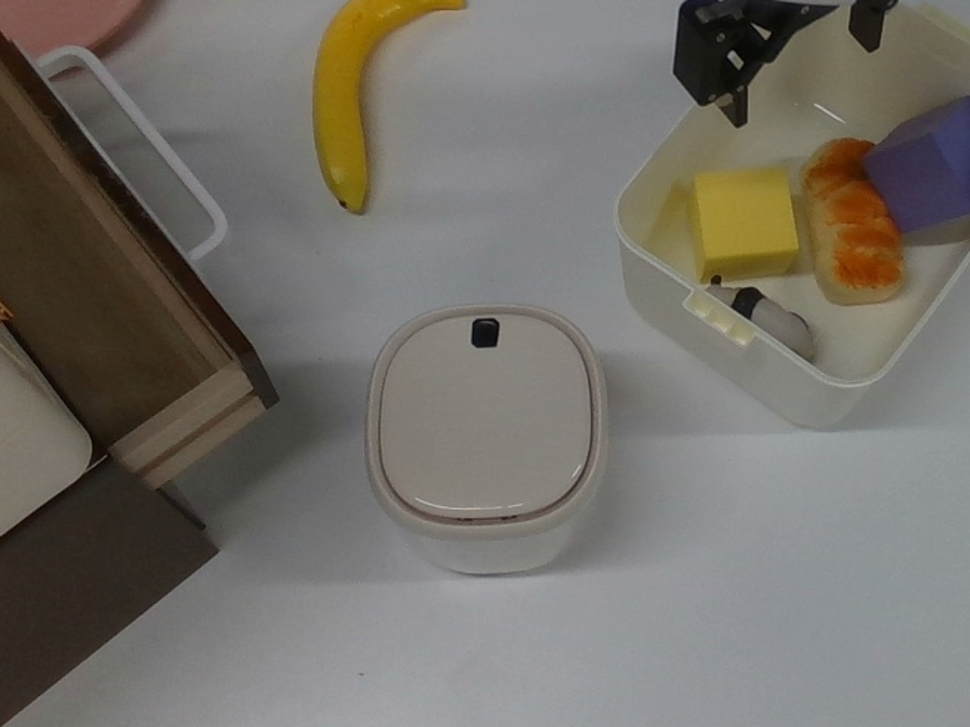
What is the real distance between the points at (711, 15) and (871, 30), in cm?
13.4
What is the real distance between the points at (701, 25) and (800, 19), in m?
0.054
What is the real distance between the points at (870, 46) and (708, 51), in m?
0.141
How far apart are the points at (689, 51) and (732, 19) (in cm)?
2.9
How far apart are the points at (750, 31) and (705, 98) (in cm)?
4.3
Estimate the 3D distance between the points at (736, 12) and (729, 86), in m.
0.051
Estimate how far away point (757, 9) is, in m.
0.662
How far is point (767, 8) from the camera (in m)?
0.664
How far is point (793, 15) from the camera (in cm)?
67.0
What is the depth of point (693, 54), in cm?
67.8
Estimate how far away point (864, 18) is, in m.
0.749
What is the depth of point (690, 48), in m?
0.676
